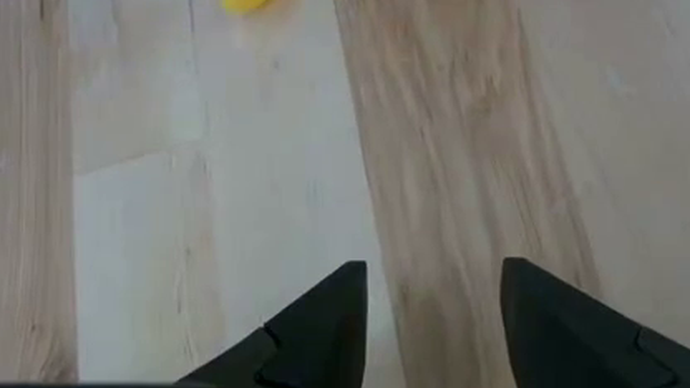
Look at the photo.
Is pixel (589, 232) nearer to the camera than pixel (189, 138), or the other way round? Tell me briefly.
Pixel (589, 232) is nearer.
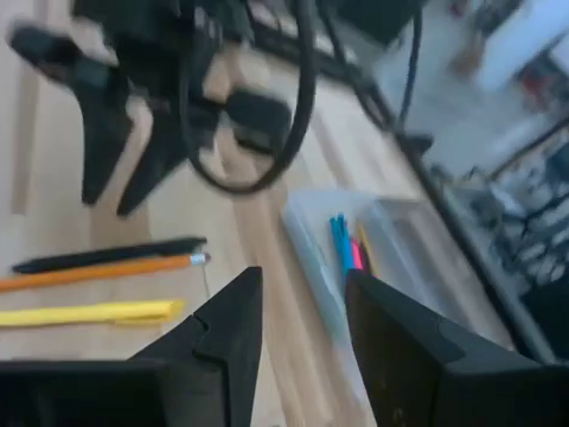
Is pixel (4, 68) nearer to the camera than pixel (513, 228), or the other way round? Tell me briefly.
Pixel (4, 68) is nearer.
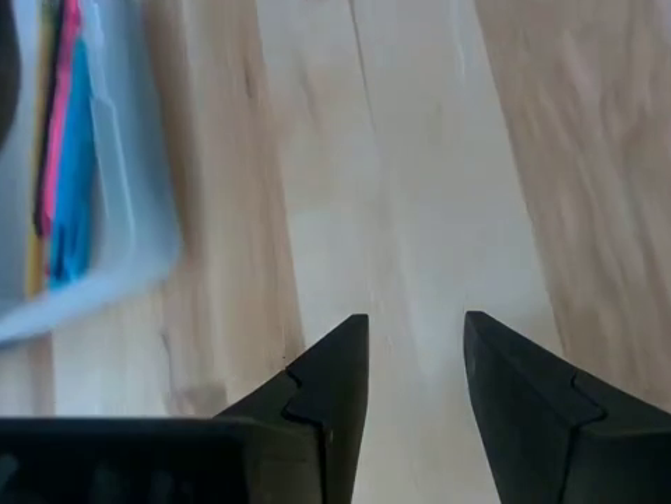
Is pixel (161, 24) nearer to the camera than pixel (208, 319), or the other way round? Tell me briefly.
Pixel (208, 319) is nearer.
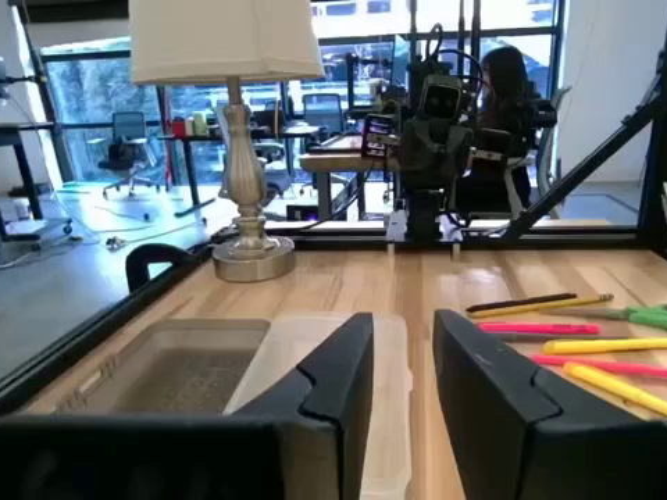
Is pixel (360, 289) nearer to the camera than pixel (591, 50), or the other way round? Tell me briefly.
Pixel (360, 289) is nearer.
